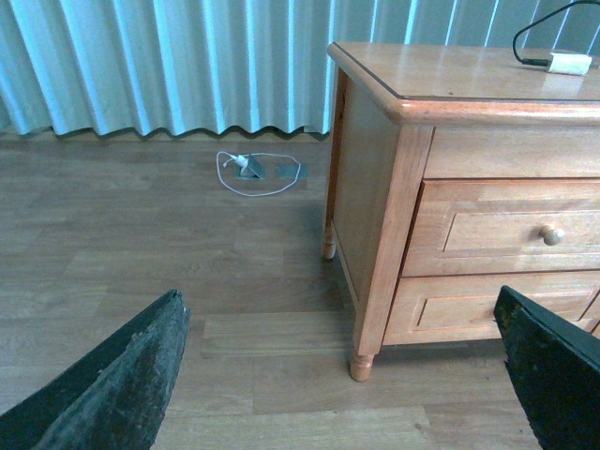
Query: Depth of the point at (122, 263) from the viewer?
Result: I'd say 92.8 cm.
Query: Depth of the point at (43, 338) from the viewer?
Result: I'd say 73.9 cm.
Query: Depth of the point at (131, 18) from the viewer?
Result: I'd say 130.8 cm.
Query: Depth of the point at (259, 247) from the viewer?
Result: I'd say 100.2 cm.
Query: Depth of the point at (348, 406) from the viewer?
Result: I'd say 64.2 cm.
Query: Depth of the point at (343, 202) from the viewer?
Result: I'd say 75.0 cm.
